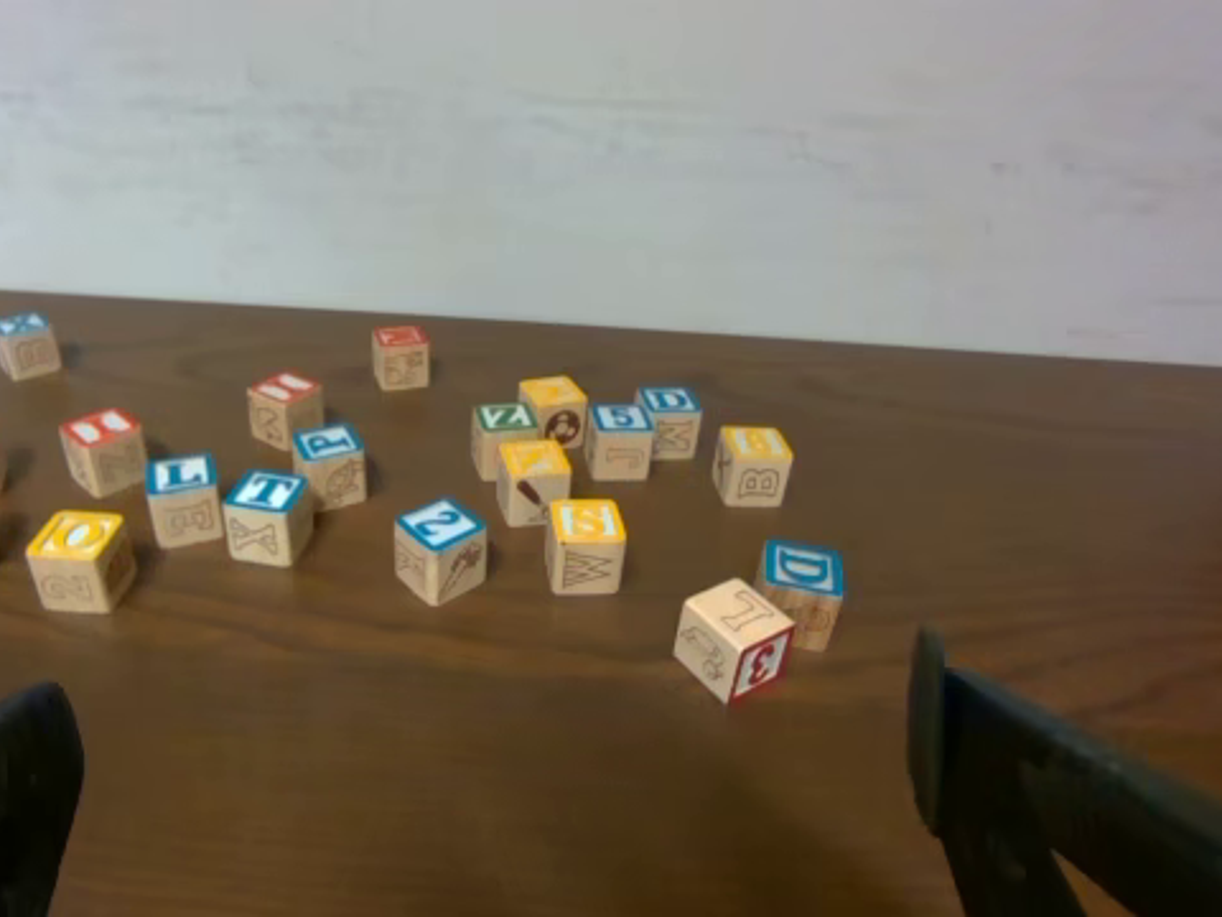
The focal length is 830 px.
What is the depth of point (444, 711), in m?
0.306
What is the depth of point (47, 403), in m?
0.490
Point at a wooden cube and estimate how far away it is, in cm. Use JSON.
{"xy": [731, 648], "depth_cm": 30.0}
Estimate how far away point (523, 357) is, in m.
0.563
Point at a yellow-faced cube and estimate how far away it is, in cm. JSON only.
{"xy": [754, 449], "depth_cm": 40.8}
